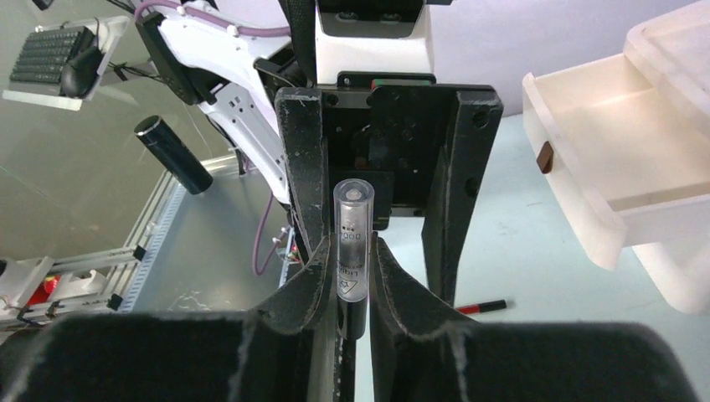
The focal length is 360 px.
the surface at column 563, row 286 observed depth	0.514 meters
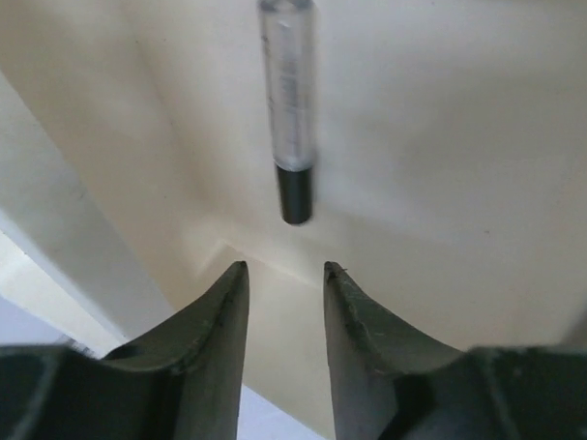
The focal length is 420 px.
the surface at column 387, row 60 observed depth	0.108 meters
